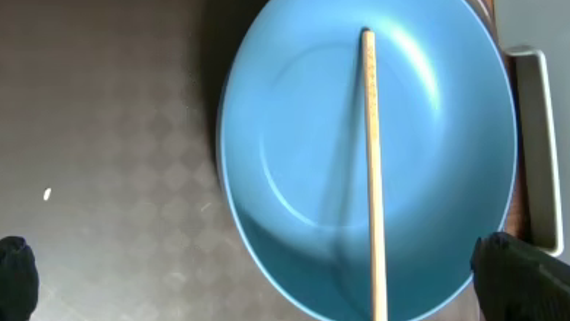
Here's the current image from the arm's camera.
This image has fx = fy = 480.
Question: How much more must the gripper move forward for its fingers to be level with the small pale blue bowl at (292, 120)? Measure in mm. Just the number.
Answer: 178

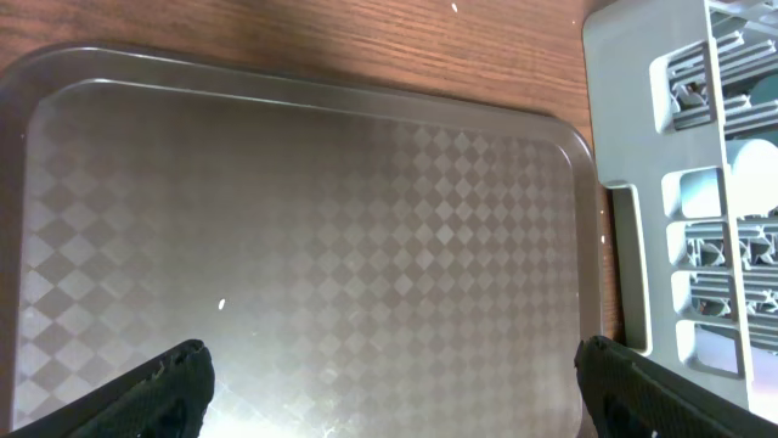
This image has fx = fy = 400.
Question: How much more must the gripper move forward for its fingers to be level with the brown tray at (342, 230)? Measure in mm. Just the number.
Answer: 163

